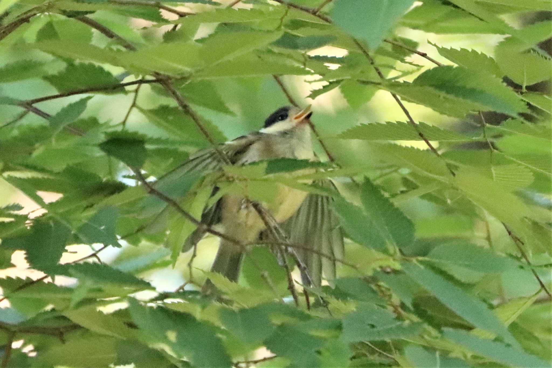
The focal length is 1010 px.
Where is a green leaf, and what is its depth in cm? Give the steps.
Pixel: (401, 132)
Endpoints: (338, 134), (471, 139)
Size in the image = √((471 − 338)² + (139 − 134)²) = 133 px
True size ≈ 6.5 cm
Depth = focal length × true size ÷ size in the image = 1010 × 6.5 ÷ 133 = 49.4 cm
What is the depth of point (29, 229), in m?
0.523
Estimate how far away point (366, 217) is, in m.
0.463
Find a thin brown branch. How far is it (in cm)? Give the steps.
Pixel: (399, 101)
Endpoints: (354, 38), (452, 175)
Size in the image = √((452 − 354)² + (175 − 38)²) = 168 px
True size ≈ 8.2 cm
Depth = focal length × true size ÷ size in the image = 1010 × 8.2 ÷ 168 = 49.3 cm
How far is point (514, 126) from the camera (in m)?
0.507
